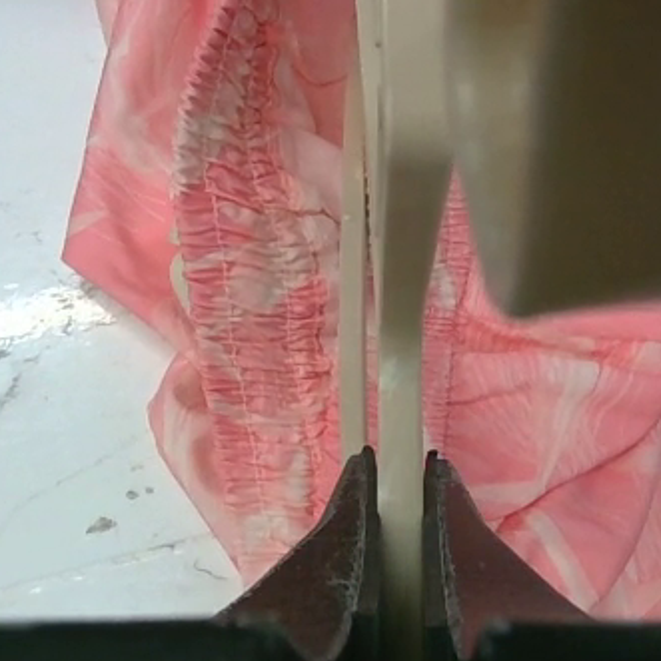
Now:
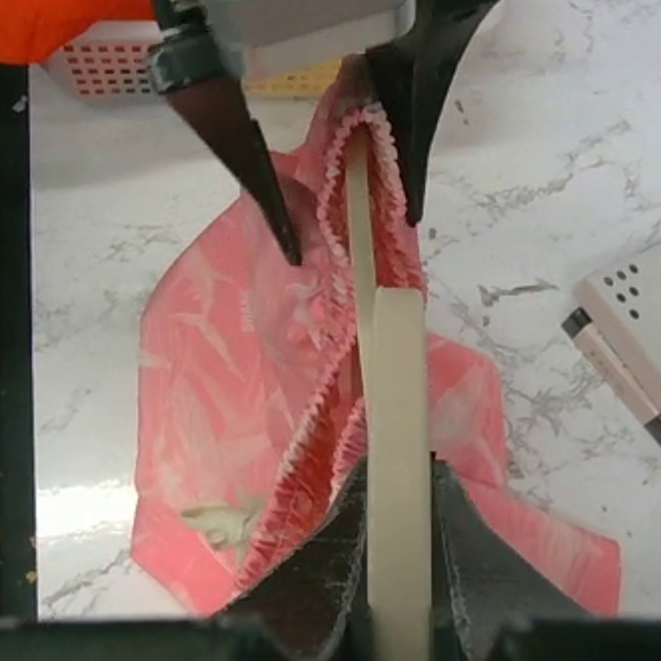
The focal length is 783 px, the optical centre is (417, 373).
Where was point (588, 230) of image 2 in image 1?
out of view
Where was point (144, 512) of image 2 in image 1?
[84, 232]
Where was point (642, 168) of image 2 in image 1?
out of view
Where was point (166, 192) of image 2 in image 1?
out of view
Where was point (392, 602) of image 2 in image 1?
moved
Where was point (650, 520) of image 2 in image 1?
out of view
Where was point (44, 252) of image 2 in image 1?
out of view
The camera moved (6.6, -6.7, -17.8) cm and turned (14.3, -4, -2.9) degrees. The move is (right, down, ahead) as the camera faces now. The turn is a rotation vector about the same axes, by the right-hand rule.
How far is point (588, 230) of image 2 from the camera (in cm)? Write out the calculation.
In image 1: out of view, so can't triangulate
Depth: about 61.5 cm
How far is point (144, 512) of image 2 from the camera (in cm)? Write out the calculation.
In image 1: (84, 232)
Lens distortion: small
Corrected for the turn = (84, 232) rotated by (-14.3, 4, 2.9) degrees = (154, 415)
Parallax in y = 415 - 512 = -97 px
Pixels from centre = 415 - 373 = 42 px
Depth = (focal length * move down - pixels from centre * move ahead) / parallax = (783 * (-6.7) - 42 * (-17.8)) / (-97) = (-5246.1 - (-747.6)) / (-97) = -4498.5 / (-97) = 46.4 cm
